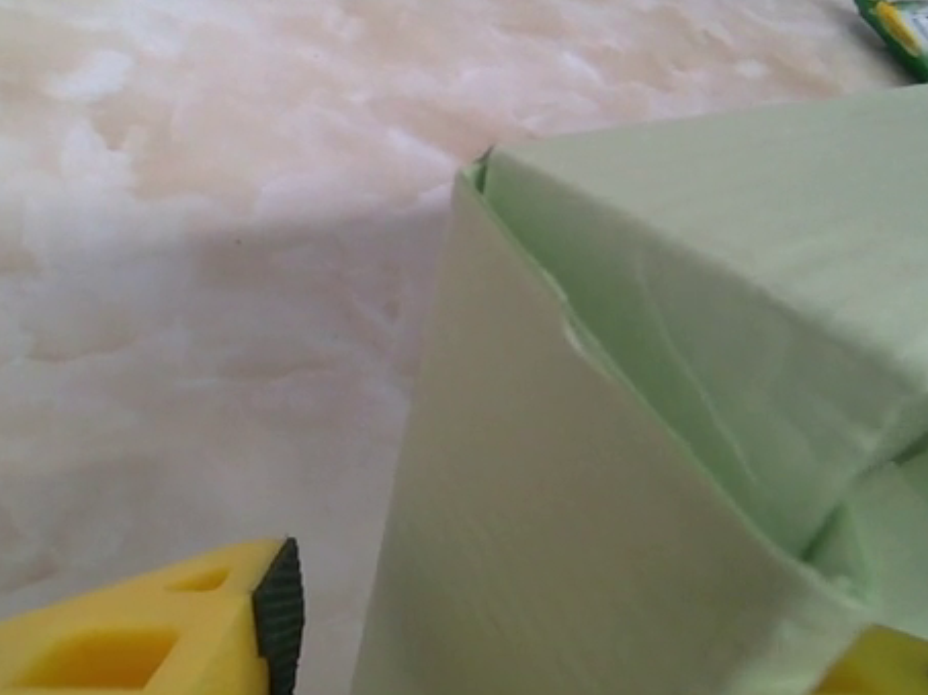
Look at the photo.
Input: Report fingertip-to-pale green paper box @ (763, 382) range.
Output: 0.056 meters
